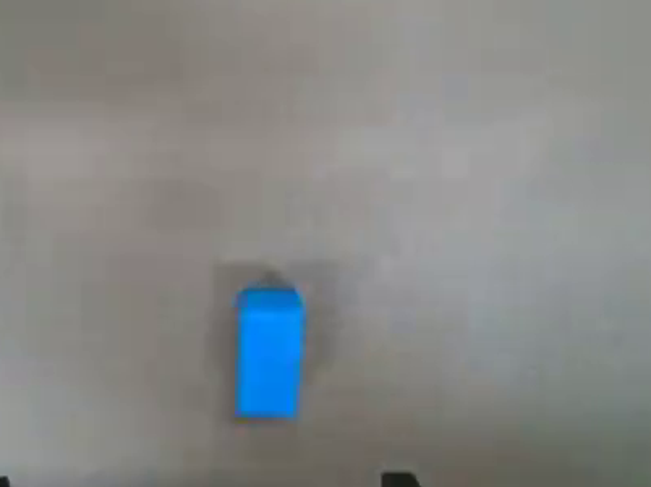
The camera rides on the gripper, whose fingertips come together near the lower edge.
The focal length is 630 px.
The along-axis distance from the fingertips to the blue cube works out to 55 mm.
The TCP must translate sideways to align with the blue cube, by 19 mm right.
To line up on the blue cube, the camera view shows the gripper should go up.
